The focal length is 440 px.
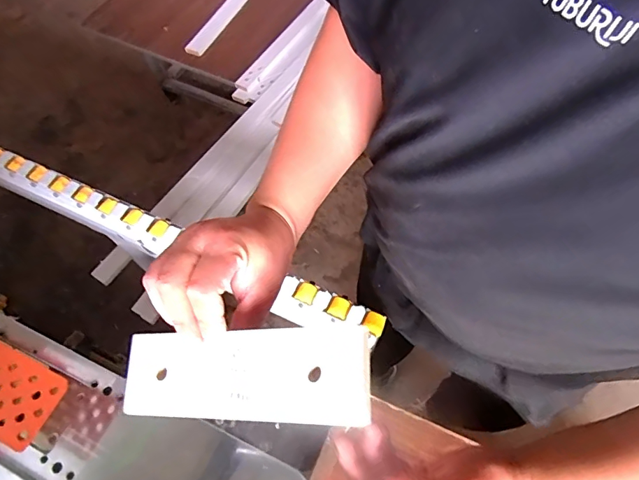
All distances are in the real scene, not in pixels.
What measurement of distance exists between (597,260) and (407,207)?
132 mm

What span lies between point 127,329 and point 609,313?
179.4 cm

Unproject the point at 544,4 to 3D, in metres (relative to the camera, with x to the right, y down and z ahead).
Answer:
(0.094, -0.099, 0.186)

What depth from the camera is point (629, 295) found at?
0.225 m

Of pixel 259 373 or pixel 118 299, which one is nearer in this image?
pixel 259 373

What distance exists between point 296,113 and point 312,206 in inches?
3.48

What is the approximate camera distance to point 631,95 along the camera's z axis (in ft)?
0.586

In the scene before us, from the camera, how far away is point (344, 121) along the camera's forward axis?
41.1 cm

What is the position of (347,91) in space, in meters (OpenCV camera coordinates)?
(0.025, -0.135, 0.406)

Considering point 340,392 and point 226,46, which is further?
point 226,46

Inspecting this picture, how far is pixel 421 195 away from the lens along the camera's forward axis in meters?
0.307

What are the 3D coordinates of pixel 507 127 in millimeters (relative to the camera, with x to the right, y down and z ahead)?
(96, -57, 227)

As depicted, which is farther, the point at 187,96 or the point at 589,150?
the point at 187,96

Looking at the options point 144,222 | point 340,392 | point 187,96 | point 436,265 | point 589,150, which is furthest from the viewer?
point 187,96

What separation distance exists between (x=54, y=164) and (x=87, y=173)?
1.583ft

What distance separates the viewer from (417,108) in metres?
0.269

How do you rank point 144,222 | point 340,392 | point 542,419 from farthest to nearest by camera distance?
point 144,222 > point 542,419 > point 340,392

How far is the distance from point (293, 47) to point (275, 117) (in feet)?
1.017

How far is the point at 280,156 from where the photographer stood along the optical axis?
1.329 feet

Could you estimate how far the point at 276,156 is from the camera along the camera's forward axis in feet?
1.335

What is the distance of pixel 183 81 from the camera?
6.301 feet

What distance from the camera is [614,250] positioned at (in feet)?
0.715

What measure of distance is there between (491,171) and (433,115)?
4.6cm
